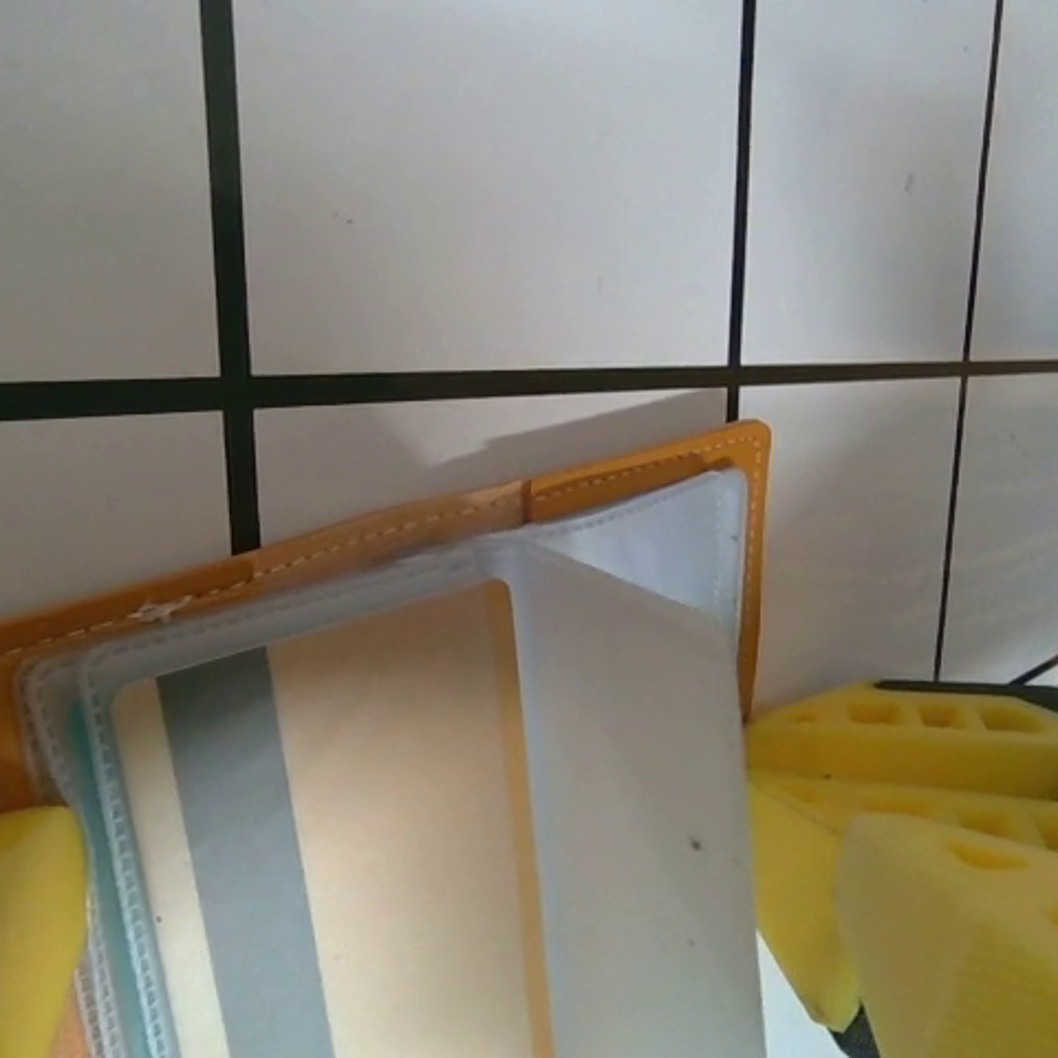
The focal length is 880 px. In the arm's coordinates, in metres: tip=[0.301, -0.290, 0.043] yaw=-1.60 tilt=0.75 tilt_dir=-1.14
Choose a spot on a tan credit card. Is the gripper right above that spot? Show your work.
Tan credit card: at (369, 838)
Where the gripper would land: (348, 780)
Gap right in the image ≈ 0.002 m
Gap up in the image ≈ -0.009 m
Image right, in the arm's axes = (cos(yaw), sin(yaw)) = (cos(-1.60), sin(-1.60)) = (-0.029, -1.000)
Image up, in the arm's axes = (-sin(yaw), cos(yaw)) = (1.000, -0.029)
Move = gap right × image right + gap up × image up = 0.002 × (-0.029, -1.000) + (-0.009) × (1.000, -0.029) = (-0.009, -0.002) m
Goal = tip + move = (0.301, -0.290) + (-0.009, -0.002) = (0.292, -0.292) m
Length of the move = √((-0.009)² + (-0.002)²) = 0.009 m
Lined up (within 0.02 m)? 0.009 < 0.02, so yes
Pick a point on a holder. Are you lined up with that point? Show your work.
Holder: at (413, 525)
Where the gripper would land: (348, 780)
Gap right in the image ≈ 0.014 m
Gap up in the image ≈ 0.031 m
Image right, in the arm's axes = (cos(yaw), sin(yaw)) = (cos(-1.60), sin(-1.60)) = (-0.029, -1.000)
Image up, in the arm's axes = (-sin(yaw), cos(yaw)) = (1.000, -0.029)
Move = gap right × image right + gap up × image up = 0.014 × (-0.029, -1.000) + 0.031 × (1.000, -0.029) = (0.031, -0.015) m
Goal = tip + move = (0.301, -0.290) + (0.031, -0.015) = (0.332, -0.305) m
Length of the move = √(0.031² + (-0.015)²) = 0.034 m
Lined up (within 0.02 m)? 0.034 ≥ 0.02, so no
